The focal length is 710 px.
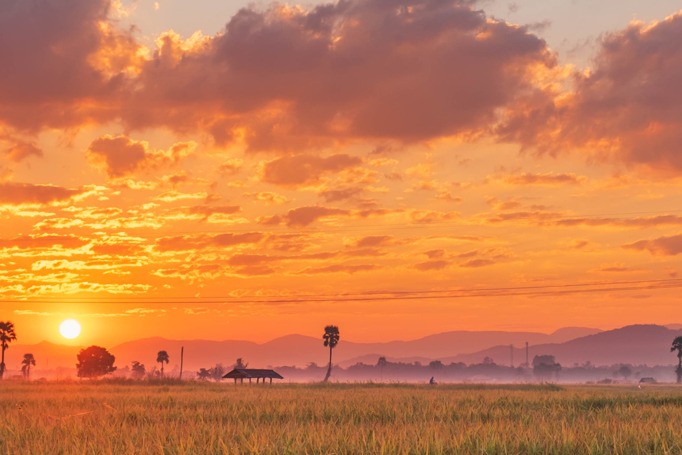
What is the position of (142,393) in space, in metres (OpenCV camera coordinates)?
(-8.23, 7.03, 30.32)

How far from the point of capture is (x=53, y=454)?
24.7 ft

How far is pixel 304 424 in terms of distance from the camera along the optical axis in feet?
38.3

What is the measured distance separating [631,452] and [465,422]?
4354 millimetres

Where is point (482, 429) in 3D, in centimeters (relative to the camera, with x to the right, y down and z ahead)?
(200, 286, 980)

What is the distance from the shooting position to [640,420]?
12.5 meters

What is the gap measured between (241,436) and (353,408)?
27.0ft

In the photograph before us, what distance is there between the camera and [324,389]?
4095 cm

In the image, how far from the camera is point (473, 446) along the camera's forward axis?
25.5 ft

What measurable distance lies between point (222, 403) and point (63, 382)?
112 feet

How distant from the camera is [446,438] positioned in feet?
28.2

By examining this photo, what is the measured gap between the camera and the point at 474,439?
829 cm

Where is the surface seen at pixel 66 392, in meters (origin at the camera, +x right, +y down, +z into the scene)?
(-11.73, 7.21, 31.45)

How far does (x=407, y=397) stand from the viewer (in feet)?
79.8

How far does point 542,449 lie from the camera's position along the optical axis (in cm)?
748
